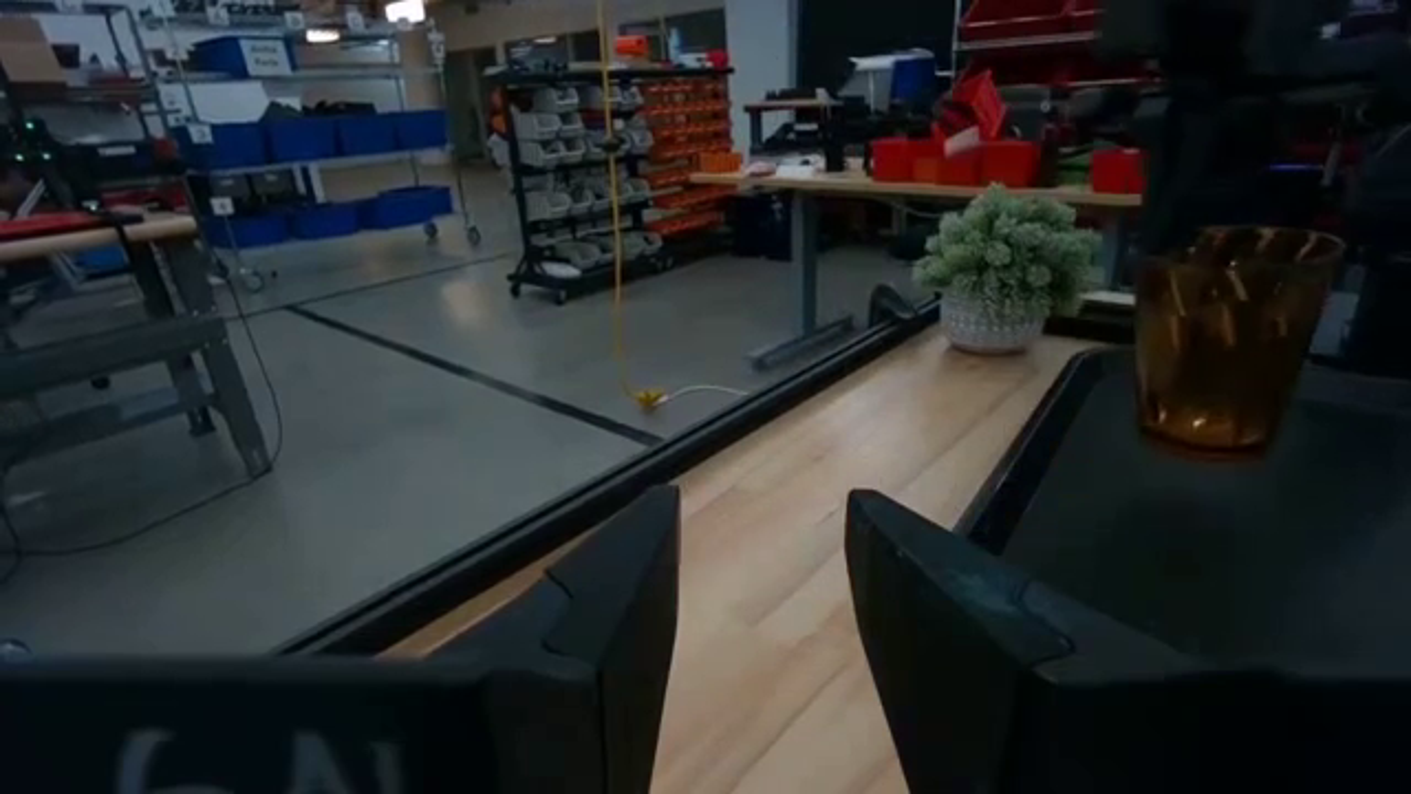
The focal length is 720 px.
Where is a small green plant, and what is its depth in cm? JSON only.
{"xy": [1010, 256], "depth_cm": 60.6}
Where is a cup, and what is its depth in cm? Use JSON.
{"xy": [1231, 296], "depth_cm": 37.5}
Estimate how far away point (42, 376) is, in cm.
178.9
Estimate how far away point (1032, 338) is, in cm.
64.4
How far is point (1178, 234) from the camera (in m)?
0.407
